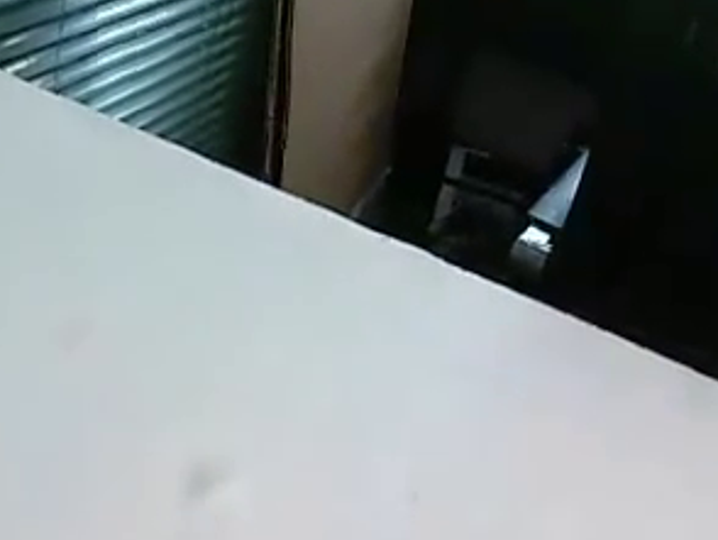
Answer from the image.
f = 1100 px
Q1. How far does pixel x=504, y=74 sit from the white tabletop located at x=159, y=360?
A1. 121.1 centimeters

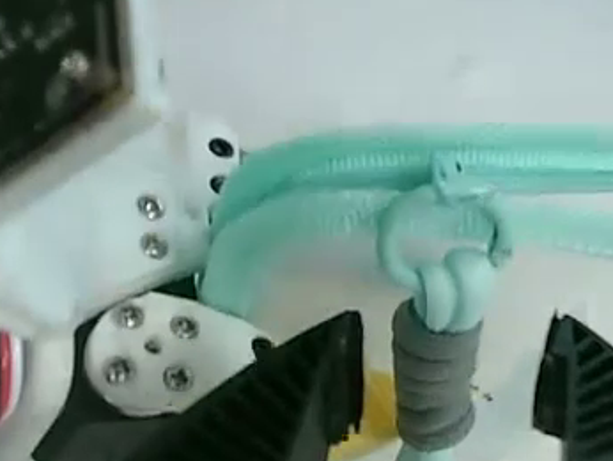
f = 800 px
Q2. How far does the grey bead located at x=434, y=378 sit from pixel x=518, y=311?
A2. 25.3 centimeters

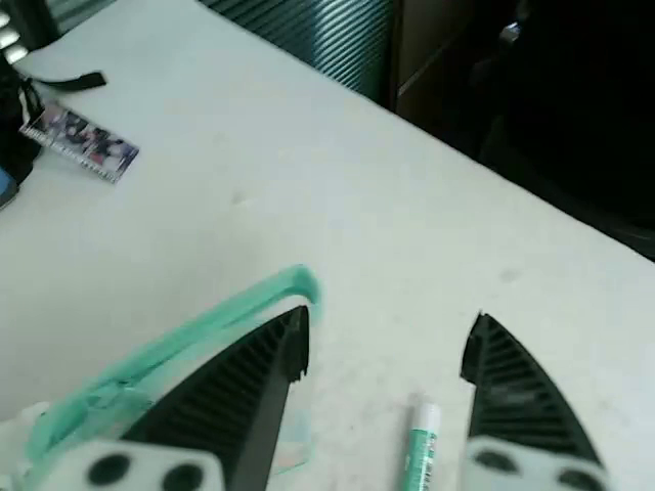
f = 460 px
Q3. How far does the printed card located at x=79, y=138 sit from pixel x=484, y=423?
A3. 48.3 centimeters

